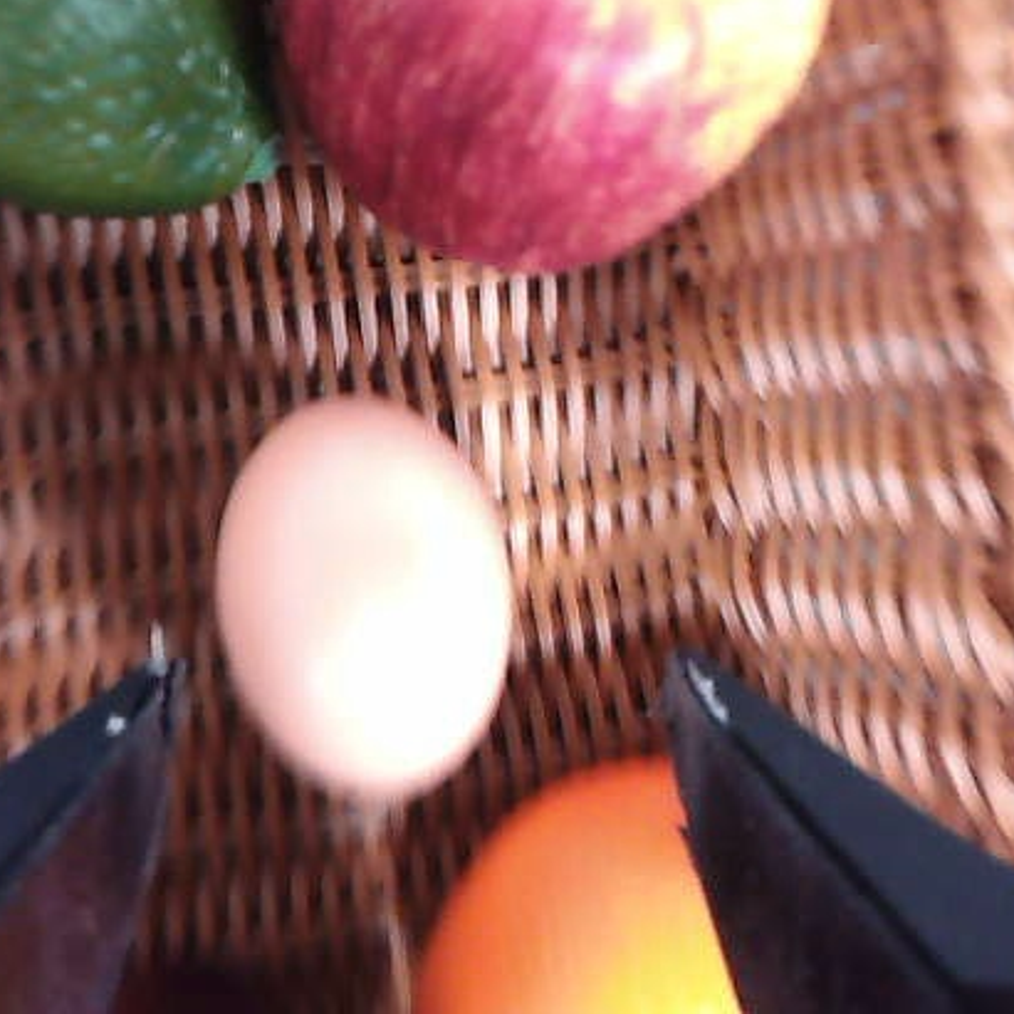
### A curtain drawn across the picture starting from the right side would cover which first, the egg at (362, 555) or the orange at (577, 916)?
the orange

### Which way, right or left, would the egg at (362, 555) travel in the picture if someone kicked it straight away from the apple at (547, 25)?
left

